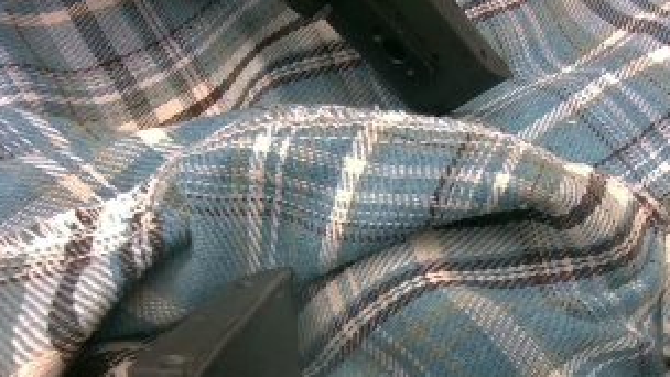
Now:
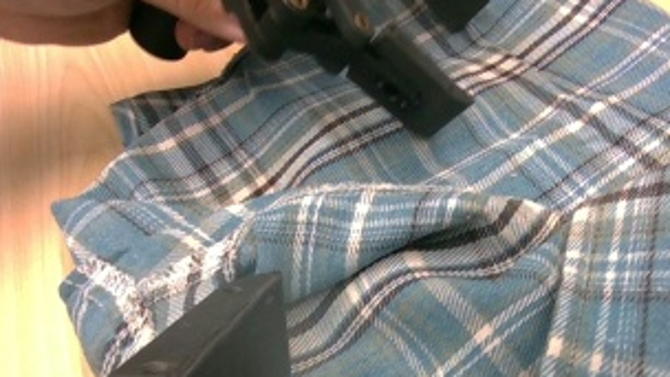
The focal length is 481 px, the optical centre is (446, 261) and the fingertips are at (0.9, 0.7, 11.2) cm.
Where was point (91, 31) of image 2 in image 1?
out of view
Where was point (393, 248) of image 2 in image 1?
[396, 238]
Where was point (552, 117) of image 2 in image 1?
[625, 44]
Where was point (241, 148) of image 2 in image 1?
[173, 38]
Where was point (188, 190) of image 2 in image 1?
[84, 92]
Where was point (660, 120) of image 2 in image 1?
out of view
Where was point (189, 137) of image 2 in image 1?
[93, 11]
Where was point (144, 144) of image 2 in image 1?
[16, 11]
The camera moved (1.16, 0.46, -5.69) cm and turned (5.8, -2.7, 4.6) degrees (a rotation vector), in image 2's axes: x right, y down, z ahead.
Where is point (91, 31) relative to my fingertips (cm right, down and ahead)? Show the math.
In image 1: out of view, so can't triangulate
Depth by eye ≈ 18.4 cm
Right of the camera ≈ -13.7 cm
Down from the camera ≈ -8.9 cm
Offset = (right, down, depth) - fingertips = (-13.7, -8.9, 18.4) - (0.9, 0.7, 11.2) = (-14.6, -9.6, 7.2) cm
Would the fingertips close on that exact spot? no
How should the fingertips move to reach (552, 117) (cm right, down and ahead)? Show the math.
In image 1: (625, 44)
Lens distortion: small
With the camera's turn undone = (625, 44) rotated by (-5.8, 2.7, -4.6) degrees = (628, 83)
Shift in x = 628 - 552 = 76 px
Pixels from centre = 628 - 446 = 182 px
Depth = (focal length * move right - pixels from centre * move ahead) / shift = (481 * 1.16 - 182 * (-5.69)) / 76 = (557.96 - (-1035.58)) / 76 = 1593.54 / 76 = 21.0 cm
Right of the camera = (x - centre x) * depth / focal length = (552 - 446) * 21.0 / 481 = 4.6 cm
Down from the camera = (y - centre y) * depth / focal length = (117 - 261) * 21.0 / 481 = -6.3 cm
Offset = (right, down, depth) - fingertips = (4.6, -6.3, 21.0) - (0.9, 0.7, 11.2) = (3.7, -7.0, 9.8) cm
Would the fingertips close on that exact spot? no
